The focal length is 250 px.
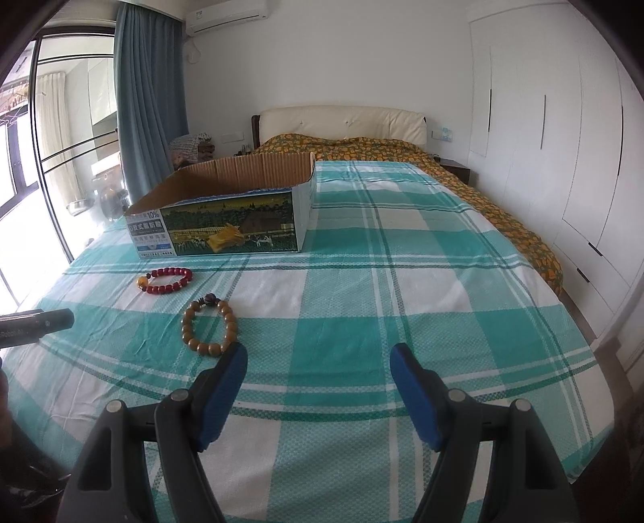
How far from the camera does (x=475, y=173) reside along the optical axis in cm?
215.4

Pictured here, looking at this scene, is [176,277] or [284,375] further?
[176,277]

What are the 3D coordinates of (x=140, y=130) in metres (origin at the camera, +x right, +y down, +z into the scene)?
(-1.311, -1.096, 1.234)

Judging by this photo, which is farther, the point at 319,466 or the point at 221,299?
the point at 221,299

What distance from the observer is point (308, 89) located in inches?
75.91

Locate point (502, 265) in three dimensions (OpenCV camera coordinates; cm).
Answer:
(25.4, -1.8, 27.0)

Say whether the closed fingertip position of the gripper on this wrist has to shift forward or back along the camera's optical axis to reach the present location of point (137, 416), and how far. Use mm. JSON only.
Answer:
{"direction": "back", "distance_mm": 75}

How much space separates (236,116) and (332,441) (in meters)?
2.787

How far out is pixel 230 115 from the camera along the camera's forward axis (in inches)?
81.51

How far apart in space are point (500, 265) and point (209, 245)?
39.6cm

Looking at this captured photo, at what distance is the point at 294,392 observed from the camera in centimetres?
16.6

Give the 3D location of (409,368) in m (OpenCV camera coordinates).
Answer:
(0.038, 0.037, 0.092)

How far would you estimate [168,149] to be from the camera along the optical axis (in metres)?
1.581

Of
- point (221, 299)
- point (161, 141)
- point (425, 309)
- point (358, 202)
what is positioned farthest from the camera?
point (161, 141)

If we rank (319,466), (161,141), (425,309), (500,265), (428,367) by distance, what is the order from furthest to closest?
(161,141)
(500,265)
(425,309)
(428,367)
(319,466)

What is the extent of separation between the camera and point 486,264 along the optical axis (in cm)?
27.3

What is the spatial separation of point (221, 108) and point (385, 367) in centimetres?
282.8

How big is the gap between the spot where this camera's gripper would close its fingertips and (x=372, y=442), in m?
0.078

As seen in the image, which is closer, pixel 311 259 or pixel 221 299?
pixel 221 299

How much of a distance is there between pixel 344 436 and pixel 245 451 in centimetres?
6.6

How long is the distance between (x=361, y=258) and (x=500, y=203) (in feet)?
7.883

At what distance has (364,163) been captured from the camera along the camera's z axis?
715 millimetres

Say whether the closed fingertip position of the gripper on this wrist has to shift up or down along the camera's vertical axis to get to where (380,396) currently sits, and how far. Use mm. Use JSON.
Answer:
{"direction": "down", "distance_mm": 48}

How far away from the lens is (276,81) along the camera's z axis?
1.865 m

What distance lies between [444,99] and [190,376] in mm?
3003

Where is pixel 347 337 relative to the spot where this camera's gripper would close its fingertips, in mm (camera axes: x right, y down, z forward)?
(25, 13, 75)

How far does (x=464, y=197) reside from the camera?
1.233 metres
